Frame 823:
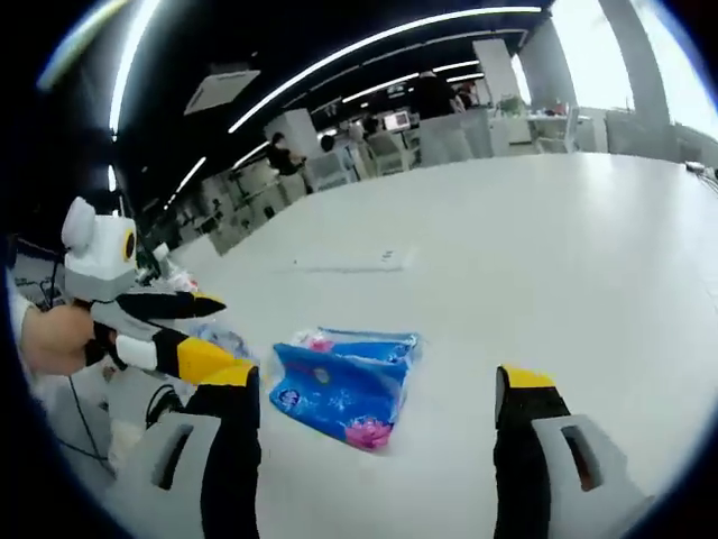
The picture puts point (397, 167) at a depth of 265 cm.
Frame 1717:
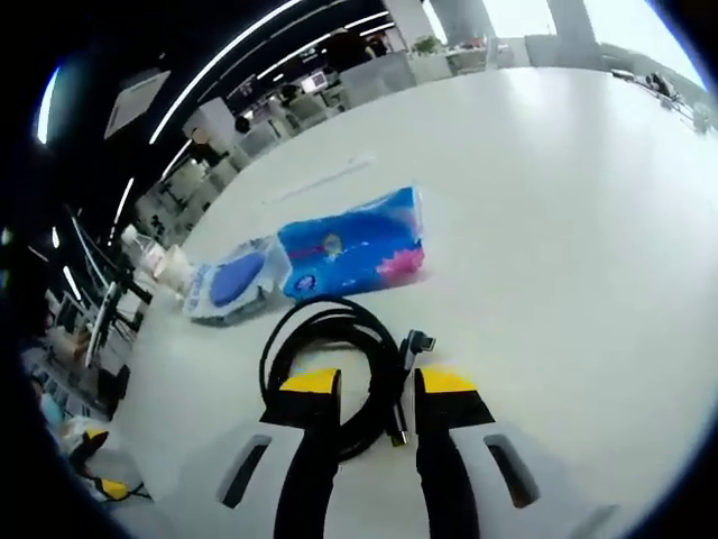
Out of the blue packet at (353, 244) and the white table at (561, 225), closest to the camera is the white table.
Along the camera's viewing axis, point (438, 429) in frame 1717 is 6 cm out.
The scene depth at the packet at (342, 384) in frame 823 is 18 cm.
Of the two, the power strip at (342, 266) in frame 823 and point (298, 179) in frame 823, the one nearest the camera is the power strip at (342, 266) in frame 823.
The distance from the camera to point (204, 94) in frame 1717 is 308 cm.
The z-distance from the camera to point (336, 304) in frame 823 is 30 cm.
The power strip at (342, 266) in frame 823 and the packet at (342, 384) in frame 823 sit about 23 cm from each other.
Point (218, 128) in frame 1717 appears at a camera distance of 344 cm.
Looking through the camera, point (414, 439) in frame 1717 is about 10 cm away.
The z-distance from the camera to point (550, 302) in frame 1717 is 12 cm.
